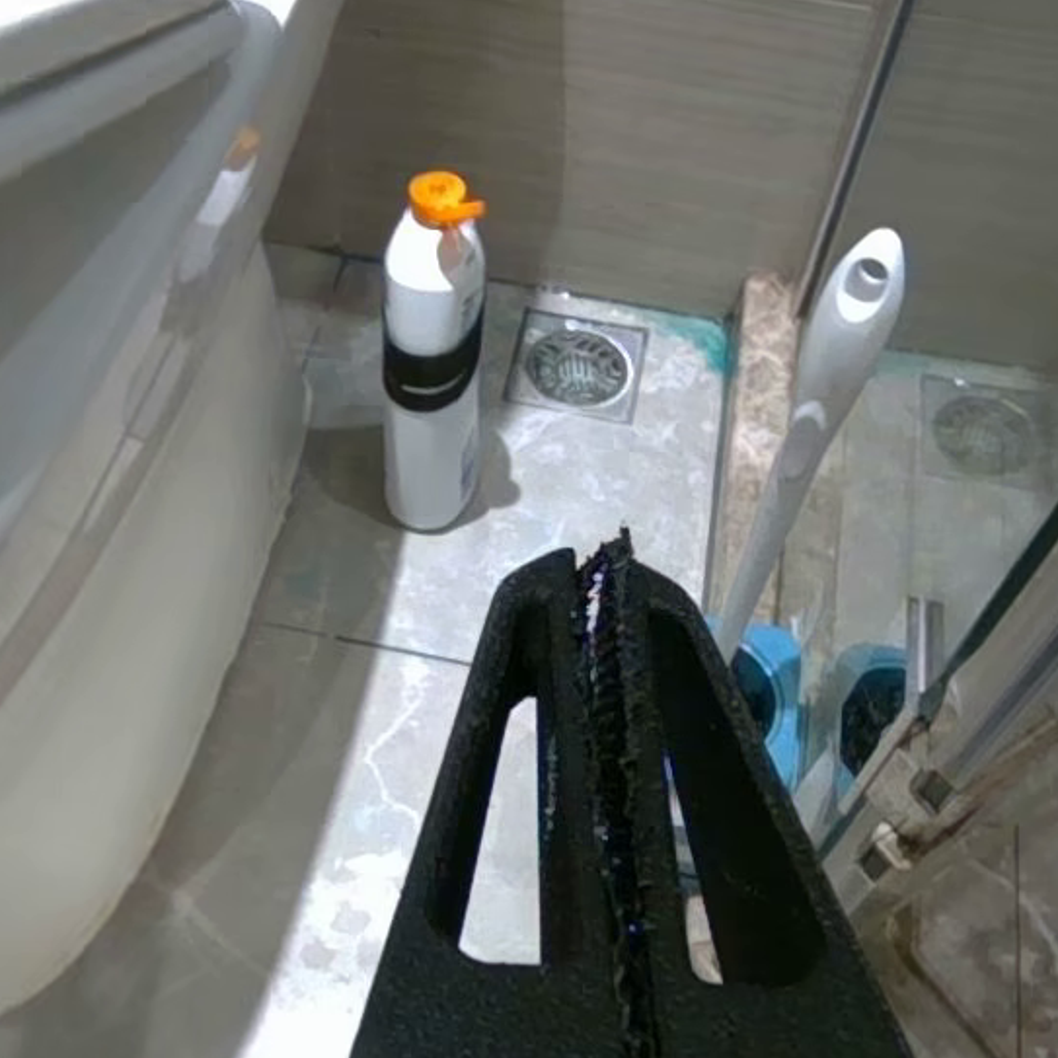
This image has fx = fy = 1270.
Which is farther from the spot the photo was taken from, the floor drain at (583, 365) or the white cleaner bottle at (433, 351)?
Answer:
I'd go with the floor drain.
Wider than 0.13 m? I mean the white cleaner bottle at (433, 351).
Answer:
Nope.
